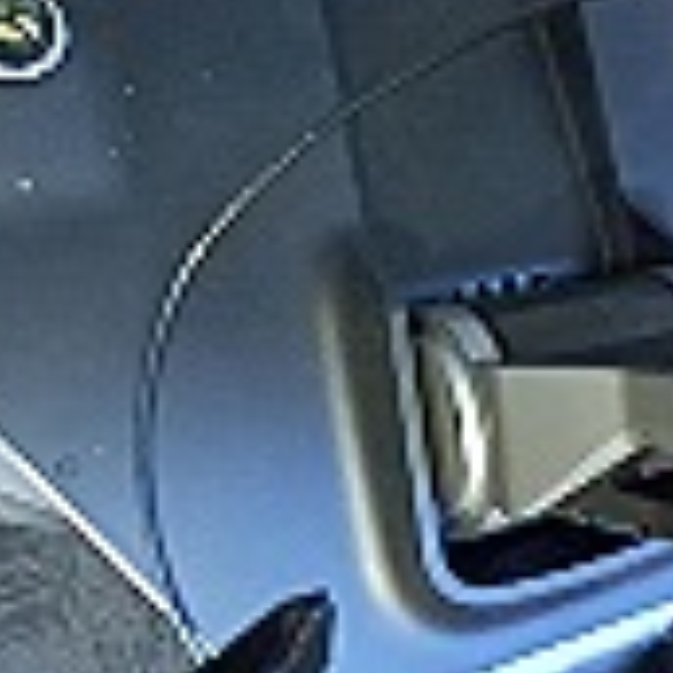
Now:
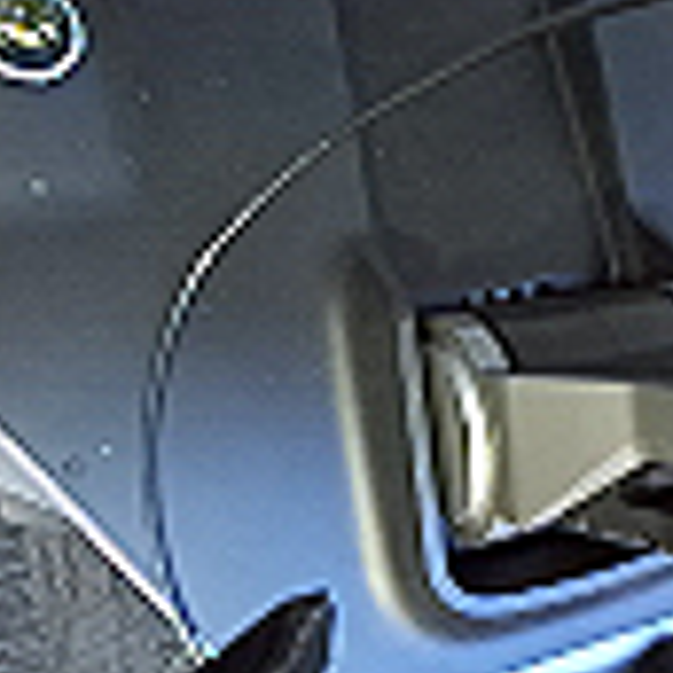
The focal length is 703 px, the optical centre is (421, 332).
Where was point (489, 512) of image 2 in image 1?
[481, 504]
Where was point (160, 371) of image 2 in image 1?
[152, 367]
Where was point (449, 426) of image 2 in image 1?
[442, 418]
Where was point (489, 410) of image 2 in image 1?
[481, 402]
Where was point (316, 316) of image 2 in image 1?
[308, 309]
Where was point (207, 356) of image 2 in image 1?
[200, 352]
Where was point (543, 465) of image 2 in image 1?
[535, 456]
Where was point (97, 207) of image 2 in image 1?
[85, 204]
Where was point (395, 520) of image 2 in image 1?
[389, 513]
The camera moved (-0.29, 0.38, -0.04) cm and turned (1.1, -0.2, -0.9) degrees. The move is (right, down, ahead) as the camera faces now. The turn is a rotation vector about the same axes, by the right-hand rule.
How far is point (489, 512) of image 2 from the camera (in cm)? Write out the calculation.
In image 1: (481, 504)
Lens distortion: small
With the camera's turn undone = (481, 504) rotated by (-1.1, 0.2, 0.9) degrees = (481, 519)
Disparity in x = 481 - 489 = -8 px, too small to triangulate
Depth ≈ 35.7 cm
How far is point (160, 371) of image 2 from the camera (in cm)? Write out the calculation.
In image 1: (152, 367)
Lens distortion: small
With the camera's turn undone = (152, 367) rotated by (-1.1, 0.2, 0.9) degrees = (154, 376)
Disparity in x = 154 - 160 = -6 px, too small to triangulate
Depth ≈ 38.4 cm
